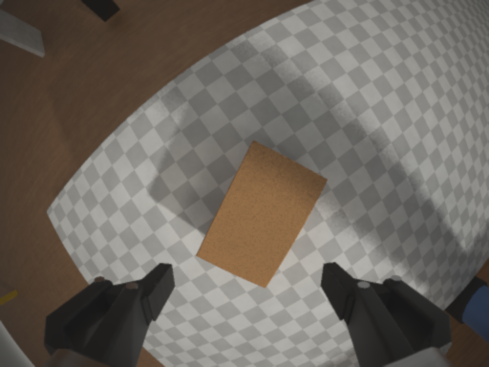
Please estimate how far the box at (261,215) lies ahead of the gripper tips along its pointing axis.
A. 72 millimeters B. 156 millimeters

A. 72 millimeters

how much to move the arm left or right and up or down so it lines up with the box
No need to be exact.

10 millimeters right and 11 millimeters up

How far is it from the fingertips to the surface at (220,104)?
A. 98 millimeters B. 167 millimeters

B. 167 millimeters

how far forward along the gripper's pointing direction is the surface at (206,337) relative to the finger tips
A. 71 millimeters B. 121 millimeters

B. 121 millimeters

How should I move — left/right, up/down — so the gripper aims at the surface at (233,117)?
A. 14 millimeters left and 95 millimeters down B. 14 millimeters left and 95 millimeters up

B. 14 millimeters left and 95 millimeters up

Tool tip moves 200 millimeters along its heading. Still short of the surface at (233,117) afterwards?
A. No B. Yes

A. No

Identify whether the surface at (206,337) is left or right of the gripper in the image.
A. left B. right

A. left

